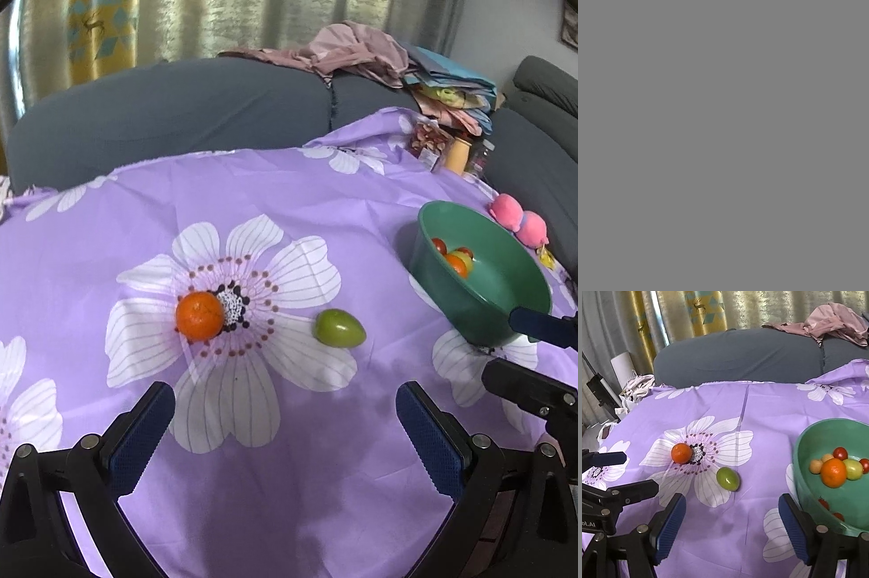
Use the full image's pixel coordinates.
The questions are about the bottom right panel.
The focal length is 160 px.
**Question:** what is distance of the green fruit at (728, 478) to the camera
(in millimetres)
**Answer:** 249

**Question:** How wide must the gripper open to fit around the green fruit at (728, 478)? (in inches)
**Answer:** 1.7

